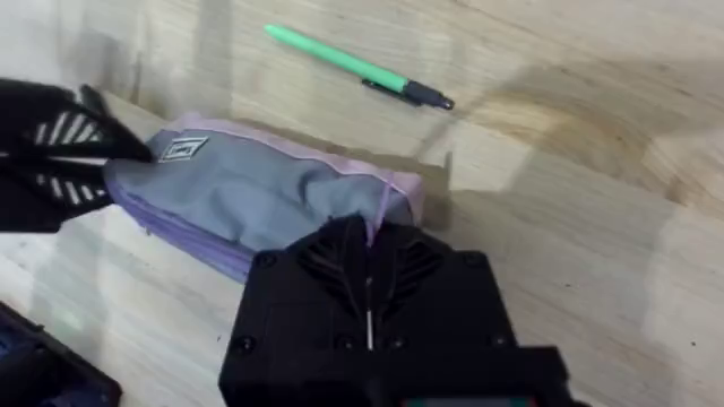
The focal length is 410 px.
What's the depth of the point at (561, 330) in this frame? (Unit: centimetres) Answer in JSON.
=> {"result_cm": 27.4}
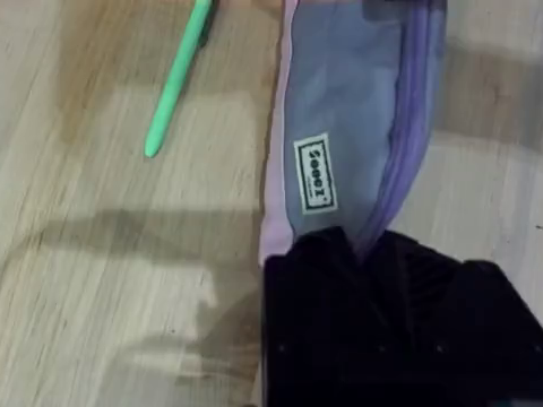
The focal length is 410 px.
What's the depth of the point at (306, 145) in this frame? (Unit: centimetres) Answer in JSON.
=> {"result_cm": 21.8}
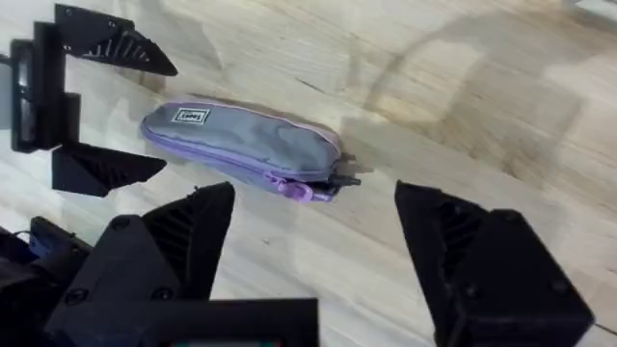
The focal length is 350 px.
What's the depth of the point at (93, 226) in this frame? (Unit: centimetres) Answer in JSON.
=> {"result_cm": 55.0}
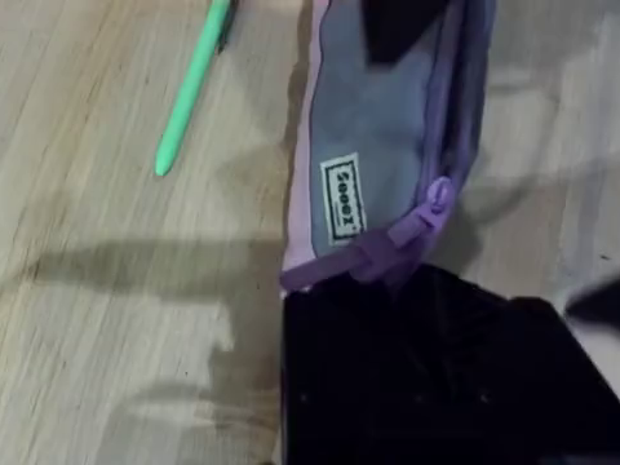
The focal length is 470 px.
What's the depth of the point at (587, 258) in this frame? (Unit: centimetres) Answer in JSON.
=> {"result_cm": 29.8}
